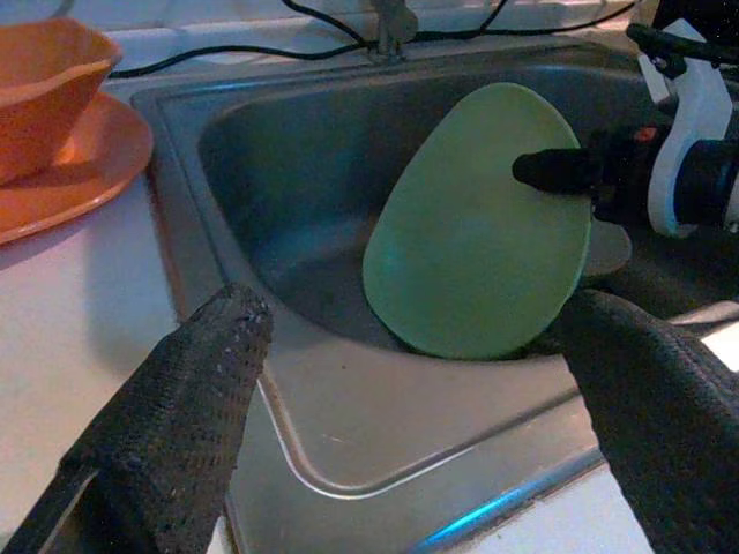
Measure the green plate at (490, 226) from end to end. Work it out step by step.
True size ≈ 20.9 cm
Endpoints: (412, 344), (563, 119)
Size in pixels = √((563 − 412)² + (344 − 119)²) = 271 px
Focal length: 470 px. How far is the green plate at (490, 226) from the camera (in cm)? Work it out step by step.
Depth = focal length × true size / size in pixels = 470 × 20.9 / 271 = 36.2 cm
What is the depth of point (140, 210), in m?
0.25
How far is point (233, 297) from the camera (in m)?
0.09
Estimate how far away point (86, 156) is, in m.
0.27
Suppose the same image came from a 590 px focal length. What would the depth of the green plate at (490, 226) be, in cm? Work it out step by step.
Depth = focal length × true size / size in pixels = 590 × 20.9 / 271 = 45.5 cm
